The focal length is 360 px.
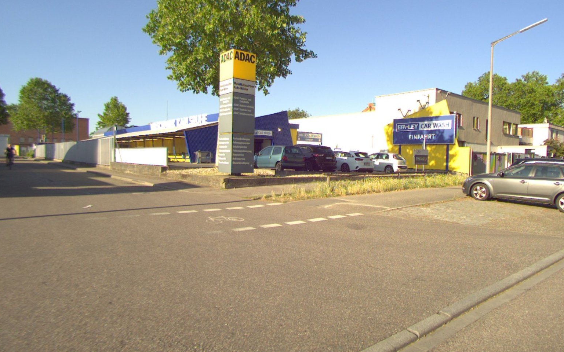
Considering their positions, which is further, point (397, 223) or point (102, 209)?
point (102, 209)

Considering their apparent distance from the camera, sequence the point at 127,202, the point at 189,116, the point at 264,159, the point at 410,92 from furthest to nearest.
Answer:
the point at 189,116, the point at 410,92, the point at 264,159, the point at 127,202

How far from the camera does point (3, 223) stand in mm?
7033

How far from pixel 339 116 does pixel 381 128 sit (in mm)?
6254

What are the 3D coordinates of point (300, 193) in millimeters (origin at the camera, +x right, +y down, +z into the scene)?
(644, 592, 12657)

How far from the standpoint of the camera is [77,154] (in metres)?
38.6

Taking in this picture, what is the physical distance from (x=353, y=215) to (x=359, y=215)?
0.68ft

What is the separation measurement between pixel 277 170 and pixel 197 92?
6073 millimetres

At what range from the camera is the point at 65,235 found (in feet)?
20.8

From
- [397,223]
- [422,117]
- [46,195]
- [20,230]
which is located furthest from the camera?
[422,117]

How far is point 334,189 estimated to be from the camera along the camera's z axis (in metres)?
13.7

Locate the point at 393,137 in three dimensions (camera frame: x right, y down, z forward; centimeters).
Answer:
(1051, -348, 3400)

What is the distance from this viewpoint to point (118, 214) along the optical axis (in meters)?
8.35

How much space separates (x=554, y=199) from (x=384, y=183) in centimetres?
569

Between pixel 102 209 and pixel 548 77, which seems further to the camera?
pixel 548 77

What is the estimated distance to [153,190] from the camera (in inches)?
528

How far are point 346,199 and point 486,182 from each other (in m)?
5.54

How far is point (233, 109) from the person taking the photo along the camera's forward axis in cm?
1526

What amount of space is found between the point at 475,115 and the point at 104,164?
36691 mm

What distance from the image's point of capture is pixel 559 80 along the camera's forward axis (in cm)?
7202

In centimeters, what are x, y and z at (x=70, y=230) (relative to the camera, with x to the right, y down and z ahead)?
(-382, 95, 669)

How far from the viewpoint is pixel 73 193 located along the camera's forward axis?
12.0m

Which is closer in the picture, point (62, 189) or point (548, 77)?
point (62, 189)
